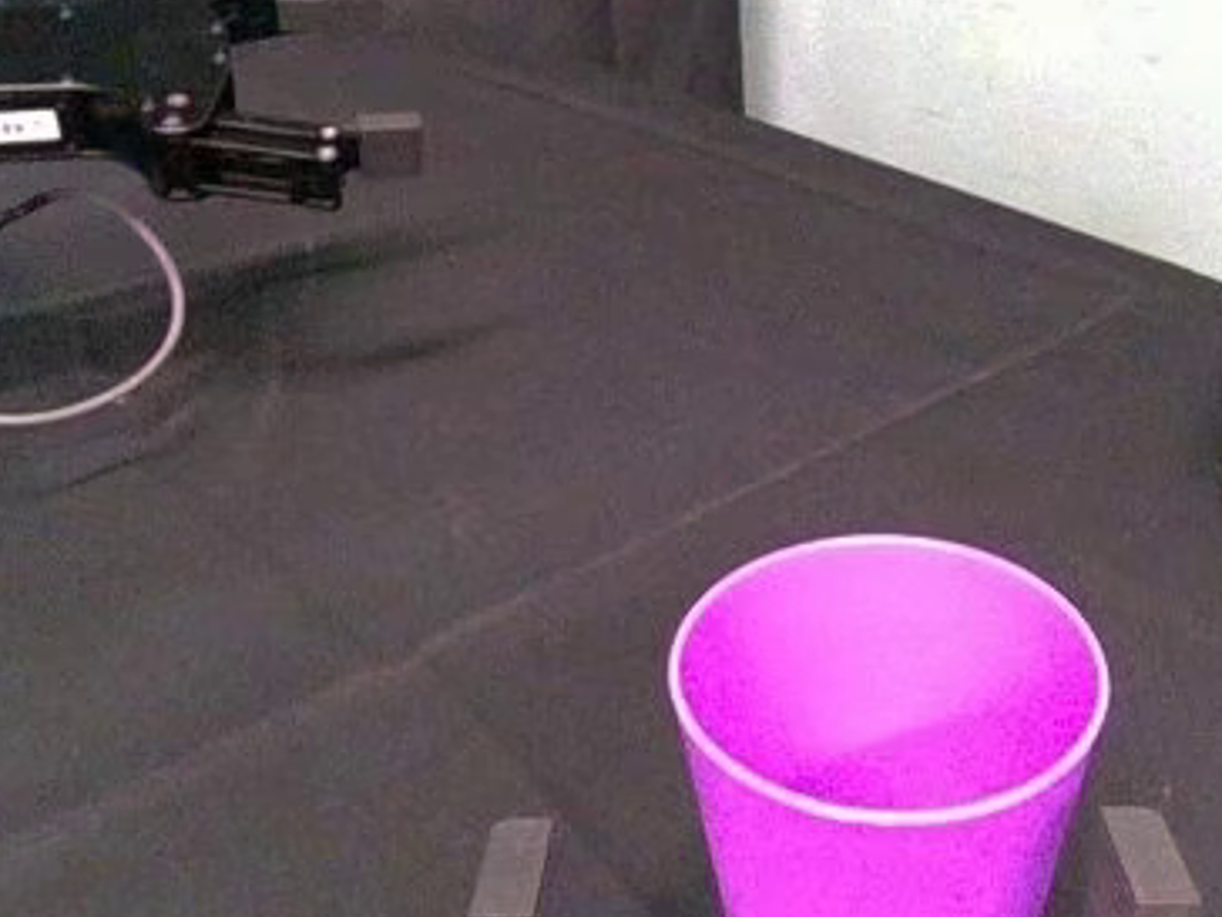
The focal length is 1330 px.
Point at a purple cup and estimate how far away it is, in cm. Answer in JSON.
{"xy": [884, 696], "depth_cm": 22.9}
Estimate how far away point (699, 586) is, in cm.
34.7
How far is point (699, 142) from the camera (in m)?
0.67
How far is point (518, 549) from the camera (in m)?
0.36
